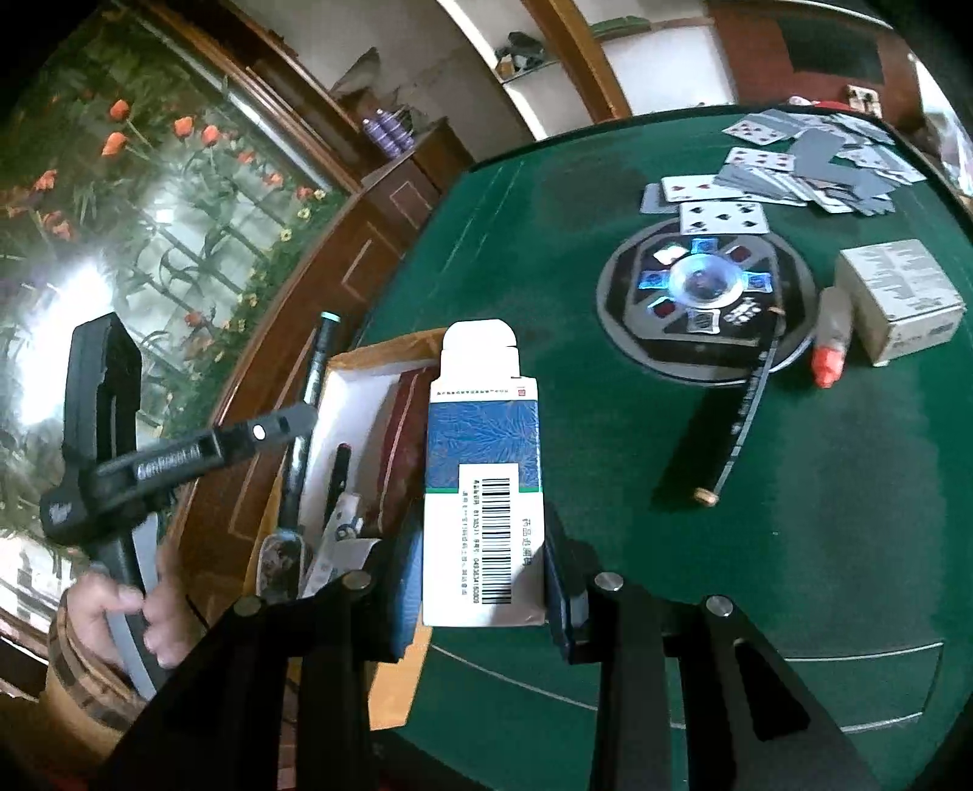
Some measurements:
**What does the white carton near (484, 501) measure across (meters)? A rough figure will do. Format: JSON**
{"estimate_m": 0.03}

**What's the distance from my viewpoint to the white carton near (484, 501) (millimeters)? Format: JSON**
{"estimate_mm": 108}

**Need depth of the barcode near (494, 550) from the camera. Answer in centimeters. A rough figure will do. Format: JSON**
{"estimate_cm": 10}

